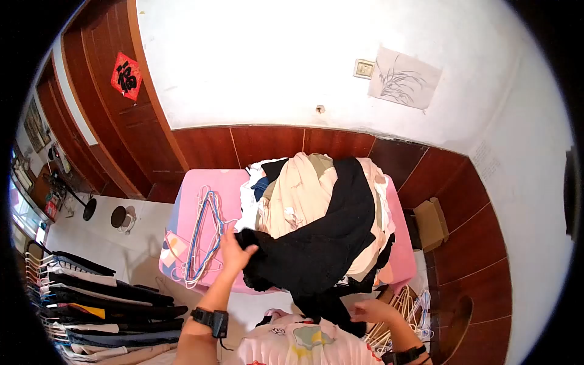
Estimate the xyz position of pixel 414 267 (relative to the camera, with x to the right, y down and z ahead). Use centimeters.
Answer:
(56.1, 34.5, 68.8)

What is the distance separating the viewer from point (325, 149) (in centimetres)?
103.7

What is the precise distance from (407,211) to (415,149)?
32.68 inches

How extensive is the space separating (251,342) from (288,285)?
30.2cm

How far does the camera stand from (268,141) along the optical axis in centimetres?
100.4

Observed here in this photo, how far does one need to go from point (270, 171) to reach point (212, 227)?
0.361 metres

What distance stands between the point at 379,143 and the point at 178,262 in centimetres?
120.8

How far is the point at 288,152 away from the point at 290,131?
0.140m

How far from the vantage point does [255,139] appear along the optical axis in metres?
0.992

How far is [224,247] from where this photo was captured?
474mm

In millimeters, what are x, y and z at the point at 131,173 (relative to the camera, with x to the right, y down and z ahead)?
(-1854, -231, 1535)

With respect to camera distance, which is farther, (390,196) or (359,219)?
(390,196)

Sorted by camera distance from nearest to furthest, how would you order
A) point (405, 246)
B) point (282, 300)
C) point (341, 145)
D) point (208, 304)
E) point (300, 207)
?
point (208, 304) < point (300, 207) < point (405, 246) < point (341, 145) < point (282, 300)

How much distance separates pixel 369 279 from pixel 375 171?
0.548m

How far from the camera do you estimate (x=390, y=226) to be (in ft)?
2.352

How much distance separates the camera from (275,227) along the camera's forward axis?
0.593m

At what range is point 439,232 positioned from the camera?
49.18 inches

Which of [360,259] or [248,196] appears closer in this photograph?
[360,259]

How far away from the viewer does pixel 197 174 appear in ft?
3.181

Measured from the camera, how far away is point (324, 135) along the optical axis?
37.86 inches

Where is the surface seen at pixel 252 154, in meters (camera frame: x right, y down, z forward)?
(-0.249, -0.233, 1.090)

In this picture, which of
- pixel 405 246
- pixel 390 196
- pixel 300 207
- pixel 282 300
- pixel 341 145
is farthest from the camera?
pixel 282 300

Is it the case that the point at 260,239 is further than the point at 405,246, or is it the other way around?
the point at 405,246
